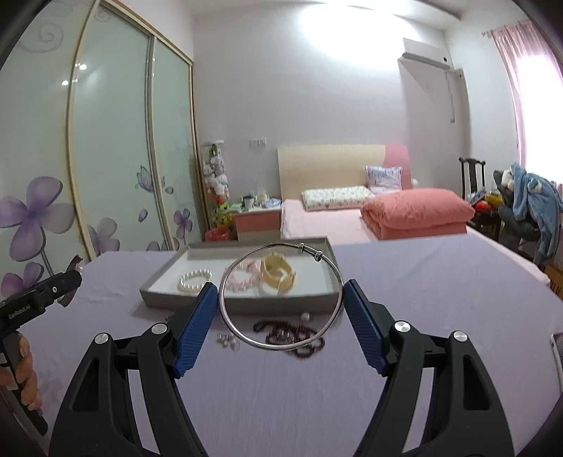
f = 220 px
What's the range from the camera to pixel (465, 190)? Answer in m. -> Roughly 1.79 m
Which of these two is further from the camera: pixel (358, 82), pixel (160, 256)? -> Pixel (358, 82)
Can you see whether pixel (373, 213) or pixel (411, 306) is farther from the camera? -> Pixel (373, 213)
